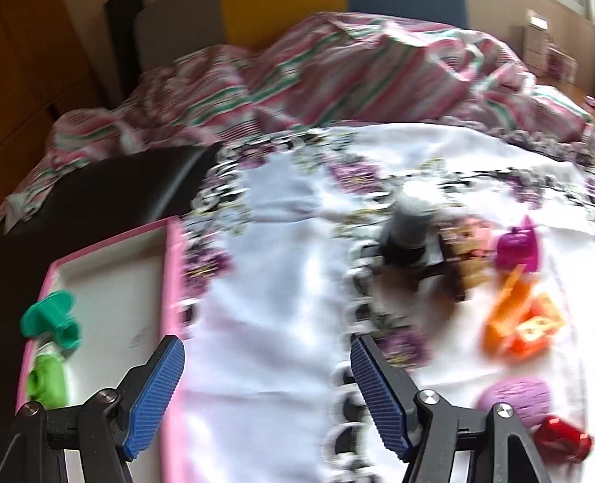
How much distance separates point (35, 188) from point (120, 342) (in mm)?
577

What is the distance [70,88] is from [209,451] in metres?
1.566

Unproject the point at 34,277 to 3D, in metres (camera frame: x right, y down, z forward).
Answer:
(-0.409, 0.049, 0.304)

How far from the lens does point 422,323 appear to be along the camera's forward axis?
209 millimetres

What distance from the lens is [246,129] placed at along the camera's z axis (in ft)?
1.807

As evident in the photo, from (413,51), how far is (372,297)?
17.29 inches

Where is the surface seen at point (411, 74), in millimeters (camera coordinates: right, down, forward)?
(208, -295, 412)

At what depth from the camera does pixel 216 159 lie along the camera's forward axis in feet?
1.270

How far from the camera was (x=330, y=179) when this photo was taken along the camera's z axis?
0.326 m

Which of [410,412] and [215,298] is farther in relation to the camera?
[215,298]

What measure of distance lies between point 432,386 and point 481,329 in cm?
6.7

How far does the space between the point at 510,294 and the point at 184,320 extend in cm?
28.3

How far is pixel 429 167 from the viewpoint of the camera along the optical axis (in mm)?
323

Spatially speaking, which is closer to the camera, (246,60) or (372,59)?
(372,59)

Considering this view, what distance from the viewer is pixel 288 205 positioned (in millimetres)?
307

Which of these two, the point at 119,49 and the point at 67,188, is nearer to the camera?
the point at 67,188

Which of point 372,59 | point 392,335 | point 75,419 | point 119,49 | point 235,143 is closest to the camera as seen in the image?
point 75,419

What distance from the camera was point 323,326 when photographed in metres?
0.217

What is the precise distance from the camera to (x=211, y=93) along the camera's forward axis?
1.838 ft

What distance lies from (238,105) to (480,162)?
46.7cm

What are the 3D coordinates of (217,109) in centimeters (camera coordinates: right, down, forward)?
(-16.4, -28.5, 54.8)

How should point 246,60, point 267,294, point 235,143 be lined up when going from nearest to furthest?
point 267,294, point 235,143, point 246,60

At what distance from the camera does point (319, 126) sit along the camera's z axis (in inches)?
21.42
